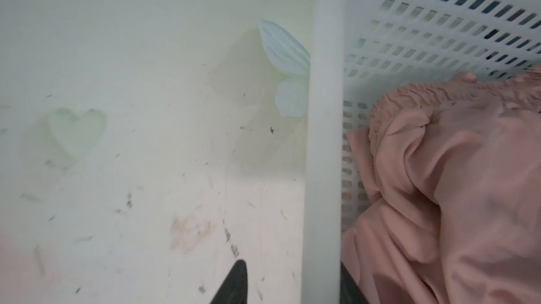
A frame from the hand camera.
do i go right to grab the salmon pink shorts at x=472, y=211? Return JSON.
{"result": true}
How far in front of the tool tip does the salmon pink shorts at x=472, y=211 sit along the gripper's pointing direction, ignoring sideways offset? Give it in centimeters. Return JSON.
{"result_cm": 3.3}
